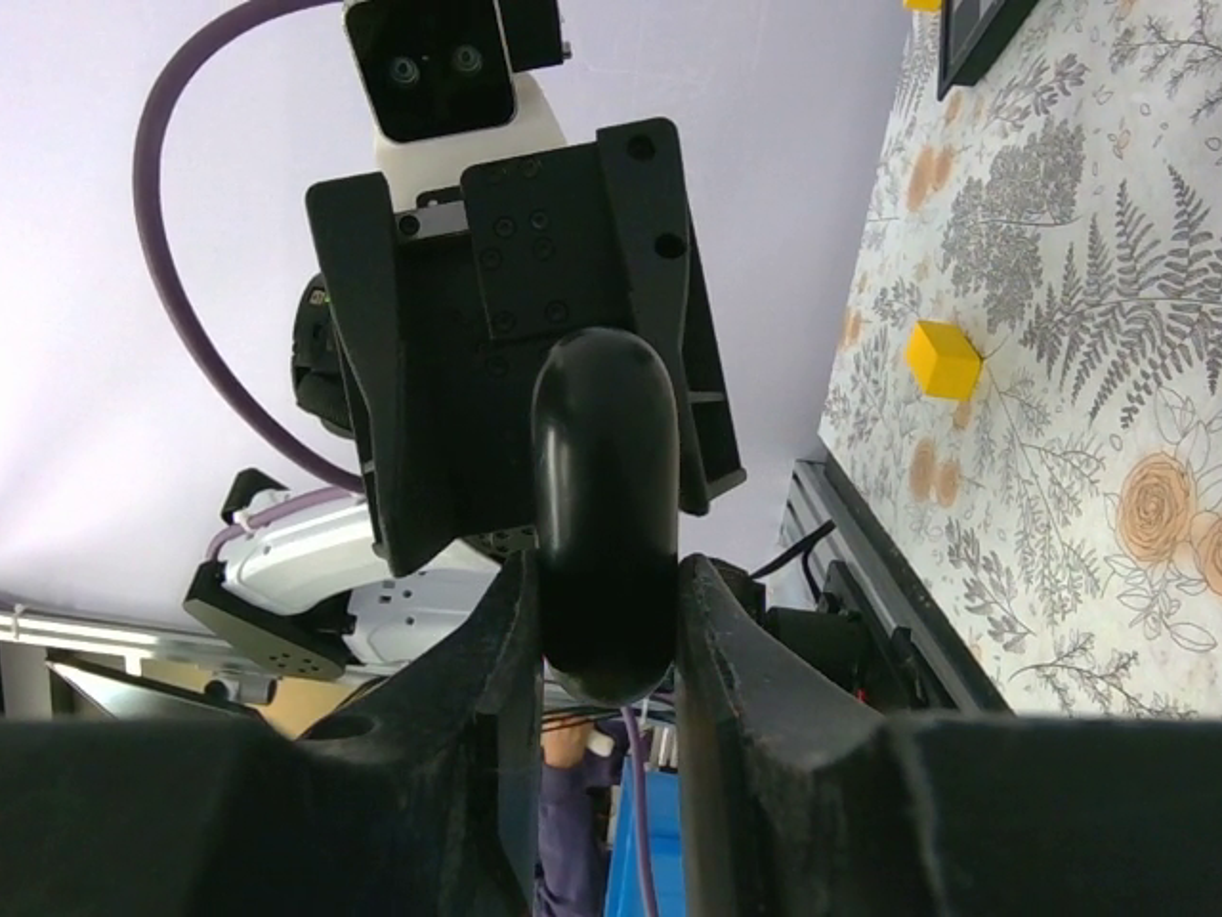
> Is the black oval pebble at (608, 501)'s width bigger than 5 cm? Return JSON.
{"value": false}
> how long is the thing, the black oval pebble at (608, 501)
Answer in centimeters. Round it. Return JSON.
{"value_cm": 6}
